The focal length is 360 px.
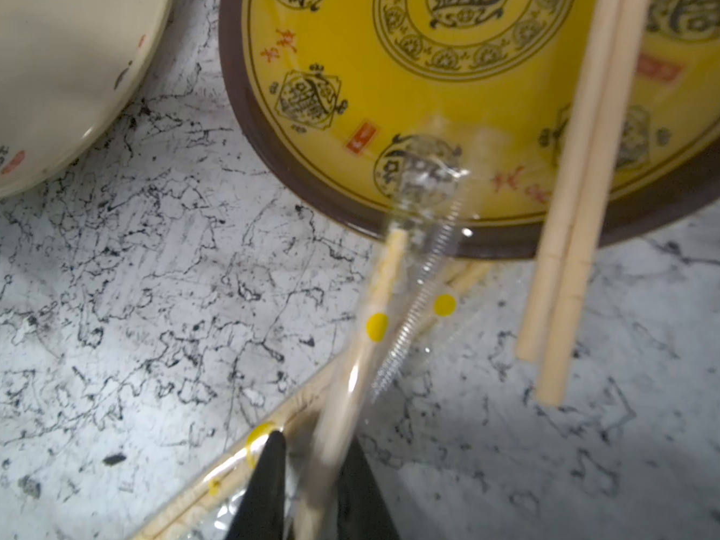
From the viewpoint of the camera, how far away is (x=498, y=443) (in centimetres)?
9.7

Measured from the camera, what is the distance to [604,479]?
0.093 meters

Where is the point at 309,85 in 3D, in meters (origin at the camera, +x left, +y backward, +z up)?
(0.017, -0.112, 0.055)

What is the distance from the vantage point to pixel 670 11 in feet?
0.319

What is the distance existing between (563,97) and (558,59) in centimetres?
1.1

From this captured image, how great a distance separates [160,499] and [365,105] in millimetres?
131

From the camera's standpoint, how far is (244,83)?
10.5 centimetres

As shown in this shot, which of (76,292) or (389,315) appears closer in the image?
(389,315)

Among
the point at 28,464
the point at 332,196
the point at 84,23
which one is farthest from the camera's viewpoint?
the point at 84,23

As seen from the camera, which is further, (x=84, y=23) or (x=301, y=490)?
(x=84, y=23)

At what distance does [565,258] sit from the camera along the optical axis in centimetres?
7.6

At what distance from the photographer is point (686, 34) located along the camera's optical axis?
0.313 ft

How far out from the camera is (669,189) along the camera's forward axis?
0.082 meters

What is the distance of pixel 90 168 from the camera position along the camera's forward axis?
5.17 inches

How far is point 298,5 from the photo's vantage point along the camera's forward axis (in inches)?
4.50

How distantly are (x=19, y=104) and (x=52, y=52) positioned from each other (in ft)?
0.088

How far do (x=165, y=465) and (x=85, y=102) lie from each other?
5.35 inches

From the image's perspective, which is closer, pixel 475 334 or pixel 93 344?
pixel 475 334

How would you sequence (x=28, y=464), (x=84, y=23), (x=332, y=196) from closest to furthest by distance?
1. (x=332, y=196)
2. (x=28, y=464)
3. (x=84, y=23)

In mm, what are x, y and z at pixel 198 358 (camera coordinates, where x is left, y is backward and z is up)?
(53, -113, -27)

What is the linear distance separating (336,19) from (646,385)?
0.127 metres

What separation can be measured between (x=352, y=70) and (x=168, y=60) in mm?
78

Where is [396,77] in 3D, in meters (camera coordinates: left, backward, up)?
(-0.011, -0.110, 0.055)
